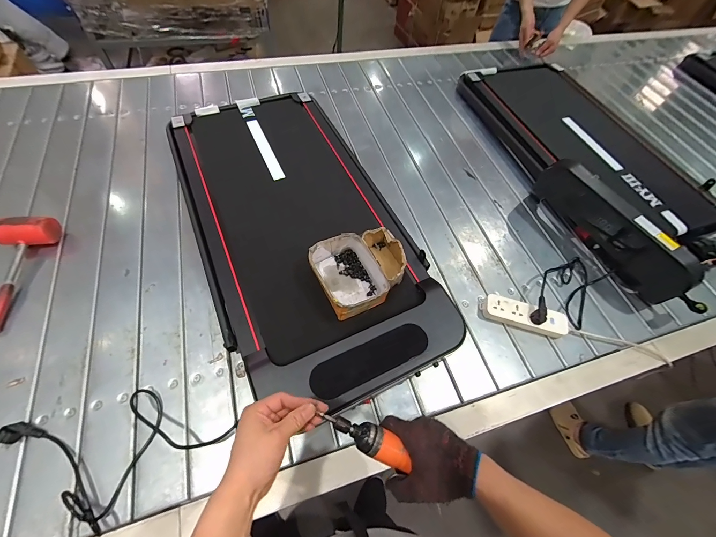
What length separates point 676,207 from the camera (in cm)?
105.1

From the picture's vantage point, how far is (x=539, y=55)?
5.415 ft

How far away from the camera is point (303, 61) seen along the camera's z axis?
4.986 feet

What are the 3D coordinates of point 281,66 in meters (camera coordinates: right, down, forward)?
(-0.379, -1.000, 1.511)

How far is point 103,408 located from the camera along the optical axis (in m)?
0.68

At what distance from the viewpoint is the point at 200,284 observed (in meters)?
0.81

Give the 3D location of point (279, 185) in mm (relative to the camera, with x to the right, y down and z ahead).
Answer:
(-248, -264, 964)

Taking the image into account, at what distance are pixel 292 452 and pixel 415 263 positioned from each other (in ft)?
1.75

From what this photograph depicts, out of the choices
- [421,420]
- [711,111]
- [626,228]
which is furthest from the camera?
[711,111]

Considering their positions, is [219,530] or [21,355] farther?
[21,355]

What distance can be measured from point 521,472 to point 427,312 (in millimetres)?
1406

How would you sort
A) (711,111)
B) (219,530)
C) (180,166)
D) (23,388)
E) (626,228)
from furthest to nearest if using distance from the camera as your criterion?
1. (711,111)
2. (180,166)
3. (626,228)
4. (23,388)
5. (219,530)

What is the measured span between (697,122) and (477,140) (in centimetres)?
104.4

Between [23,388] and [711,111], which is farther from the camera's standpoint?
[711,111]

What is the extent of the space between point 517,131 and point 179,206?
1.28 m

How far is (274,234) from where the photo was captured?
87.9cm

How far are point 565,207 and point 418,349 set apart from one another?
2.502 feet

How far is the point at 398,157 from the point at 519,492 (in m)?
1.10

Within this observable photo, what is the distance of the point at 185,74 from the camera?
1.41m

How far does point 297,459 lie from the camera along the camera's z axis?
65.2 centimetres

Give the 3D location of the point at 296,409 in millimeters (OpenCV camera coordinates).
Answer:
(-81, 186, 402)

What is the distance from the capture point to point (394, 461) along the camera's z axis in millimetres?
421

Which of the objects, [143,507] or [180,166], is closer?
[143,507]
